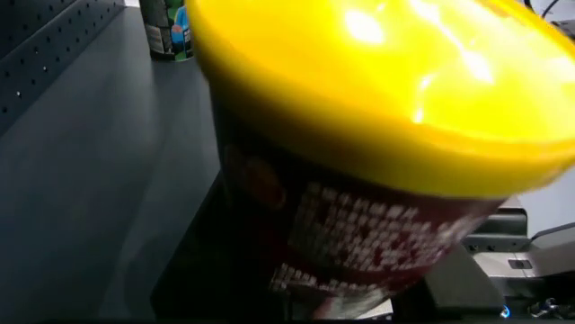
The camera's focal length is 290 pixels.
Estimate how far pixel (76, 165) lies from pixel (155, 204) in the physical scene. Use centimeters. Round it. 9 cm
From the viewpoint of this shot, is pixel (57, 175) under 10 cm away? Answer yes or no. no
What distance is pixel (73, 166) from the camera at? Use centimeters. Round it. 26 cm
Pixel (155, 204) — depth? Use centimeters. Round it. 25 cm
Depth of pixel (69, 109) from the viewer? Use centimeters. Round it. 31 cm
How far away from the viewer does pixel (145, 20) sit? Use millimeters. 367 mm
